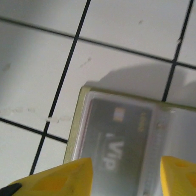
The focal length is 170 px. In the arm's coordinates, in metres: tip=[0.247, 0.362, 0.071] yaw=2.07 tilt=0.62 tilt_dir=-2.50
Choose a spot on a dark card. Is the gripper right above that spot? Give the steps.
Dark card: at (114, 145)
Spot straight below the gripper: (131, 152)
Gap right in the image ≈ -0.015 m
Gap up in the image ≈ 0.006 m
Image right, in the arm's axes = (cos(yaw), sin(yaw)) = (cos(2.07), sin(2.07)) = (-0.479, 0.878)
Image up, in the arm's axes = (-sin(yaw), cos(yaw)) = (-0.878, -0.479)
Move = gap right · image right + gap up · image up = -0.015 · (-0.479, 0.878) + 0.006 · (-0.878, -0.479) = (0.002, -0.016) m
Goal = tip + move = (0.247, 0.362) + (0.002, -0.016) = (0.249, 0.346) m
Length of the move = √(0.002² + (-0.016)²) = 0.016 m
Lined up (within 0.02 m)? 0.016 < 0.02, so yes
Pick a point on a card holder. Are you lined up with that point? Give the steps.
Card holder: at (76, 128)
Spot straight below the gripper: (131, 152)
Gap right in the image ≈ -0.052 m
Gap up in the image ≈ 0.022 m
Image right, in the arm's axes = (cos(yaw), sin(yaw)) = (cos(2.07), sin(2.07)) = (-0.479, 0.878)
Image up, in the arm's axes = (-sin(yaw), cos(yaw)) = (-0.878, -0.479)
Move = gap right · image right + gap up · image up = -0.052 · (-0.479, 0.878) + 0.022 · (-0.878, -0.479) = (0.006, -0.056) m
Goal = tip + move = (0.247, 0.362) + (0.006, -0.056) = (0.253, 0.306) m
Length of the move = √(0.006² + (-0.056)²) = 0.056 m
Lined up (within 0.02 m)? 0.056 ≥ 0.02, so no
